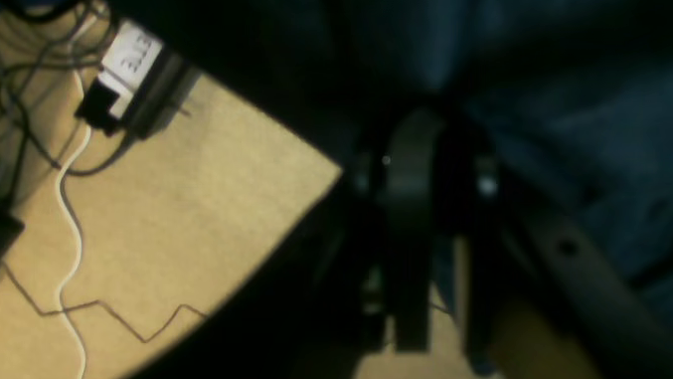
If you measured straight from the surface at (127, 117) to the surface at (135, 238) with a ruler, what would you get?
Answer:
Somewhere around 23.0 cm.
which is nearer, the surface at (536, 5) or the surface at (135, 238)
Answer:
The surface at (536, 5) is in front.
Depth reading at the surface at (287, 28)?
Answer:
15.5 cm.
